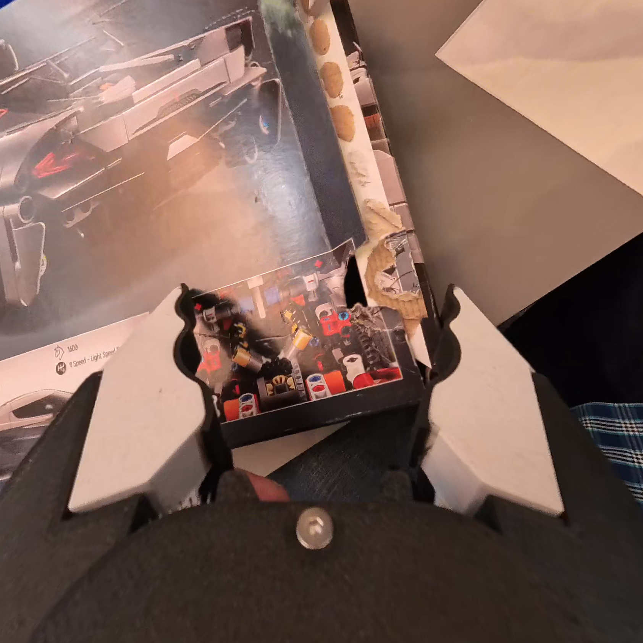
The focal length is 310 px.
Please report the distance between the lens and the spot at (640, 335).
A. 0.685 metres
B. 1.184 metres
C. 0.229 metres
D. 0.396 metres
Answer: C
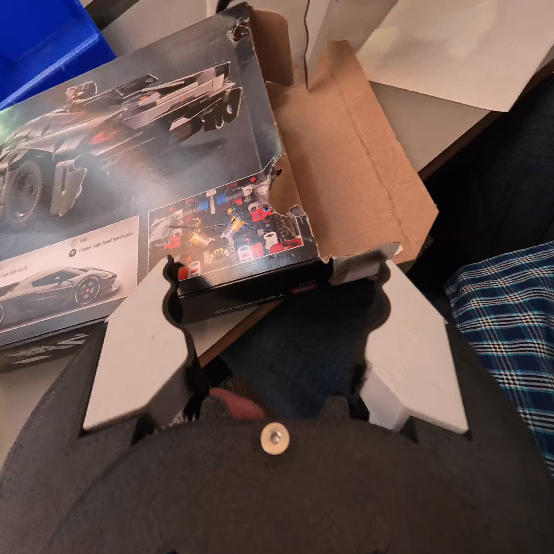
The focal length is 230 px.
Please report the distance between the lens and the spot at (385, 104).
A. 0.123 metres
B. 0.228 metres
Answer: B
